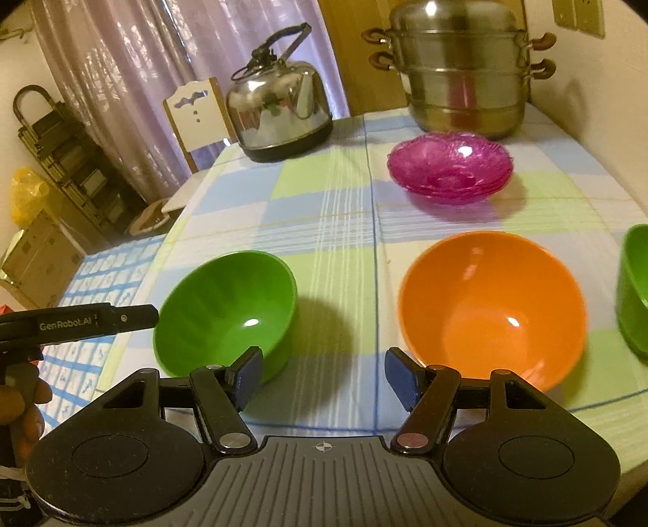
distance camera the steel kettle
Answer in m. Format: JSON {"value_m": 0.542}
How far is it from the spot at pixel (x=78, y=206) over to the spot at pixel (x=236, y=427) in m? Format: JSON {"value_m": 2.306}
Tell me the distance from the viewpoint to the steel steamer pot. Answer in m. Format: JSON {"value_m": 0.380}
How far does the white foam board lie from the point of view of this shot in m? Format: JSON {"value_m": null}
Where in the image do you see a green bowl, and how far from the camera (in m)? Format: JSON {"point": [226, 307], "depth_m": 0.337}
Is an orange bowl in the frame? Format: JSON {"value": true}
